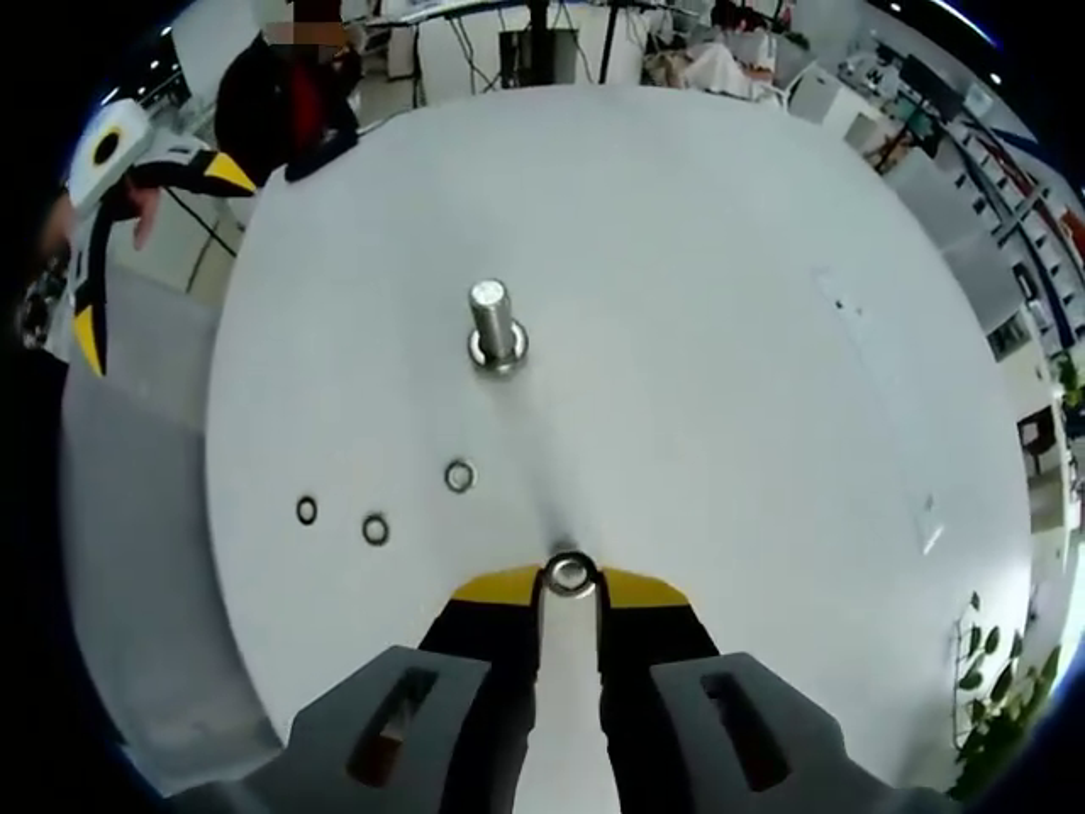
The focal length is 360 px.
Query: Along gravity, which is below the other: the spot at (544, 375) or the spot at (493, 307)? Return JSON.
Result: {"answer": "spot at (544, 375)"}
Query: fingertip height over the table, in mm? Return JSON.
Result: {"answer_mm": 61}
